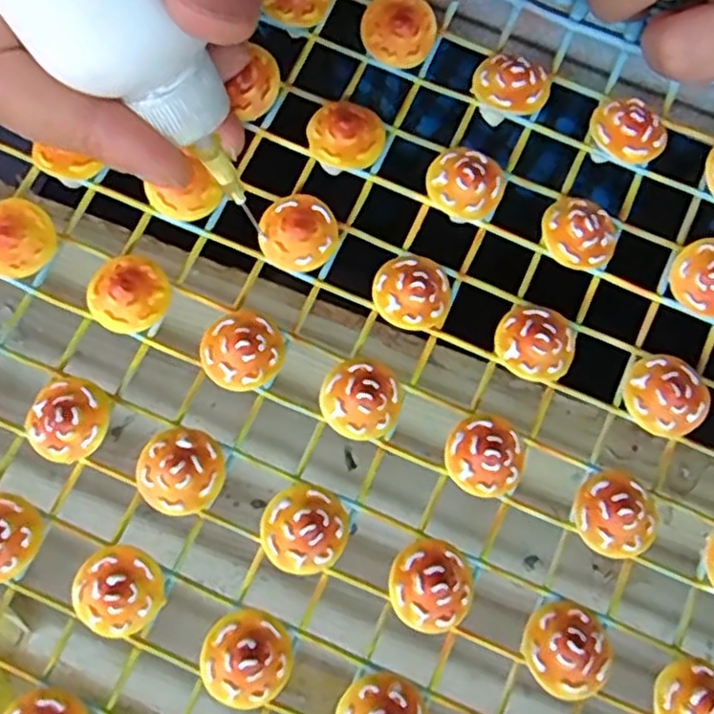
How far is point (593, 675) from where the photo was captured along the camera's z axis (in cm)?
15.9

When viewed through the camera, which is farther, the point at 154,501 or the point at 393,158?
the point at 393,158

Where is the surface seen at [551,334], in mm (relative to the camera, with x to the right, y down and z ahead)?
(48, -6, 173)

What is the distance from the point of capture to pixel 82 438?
0.168 metres

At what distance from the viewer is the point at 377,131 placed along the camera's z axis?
183mm

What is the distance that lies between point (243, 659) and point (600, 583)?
9.9 centimetres

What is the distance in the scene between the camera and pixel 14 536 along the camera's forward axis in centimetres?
16.3

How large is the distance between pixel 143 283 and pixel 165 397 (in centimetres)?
4.0

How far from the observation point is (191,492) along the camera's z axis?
0.545 ft

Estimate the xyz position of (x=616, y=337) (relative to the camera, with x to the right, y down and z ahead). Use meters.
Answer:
(0.067, -0.005, 0.180)

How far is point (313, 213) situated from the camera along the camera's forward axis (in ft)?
0.586

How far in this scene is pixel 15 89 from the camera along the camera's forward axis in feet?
0.420

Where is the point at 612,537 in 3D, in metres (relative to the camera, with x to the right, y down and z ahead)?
(0.059, 0.042, 0.164)

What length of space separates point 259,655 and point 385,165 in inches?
4.89

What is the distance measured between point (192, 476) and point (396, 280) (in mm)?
68

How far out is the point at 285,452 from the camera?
0.202 meters

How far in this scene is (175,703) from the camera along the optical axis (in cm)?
18.7

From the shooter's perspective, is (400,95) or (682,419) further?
(400,95)

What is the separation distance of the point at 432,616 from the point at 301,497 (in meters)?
0.040

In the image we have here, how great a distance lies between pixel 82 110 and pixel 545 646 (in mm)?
149
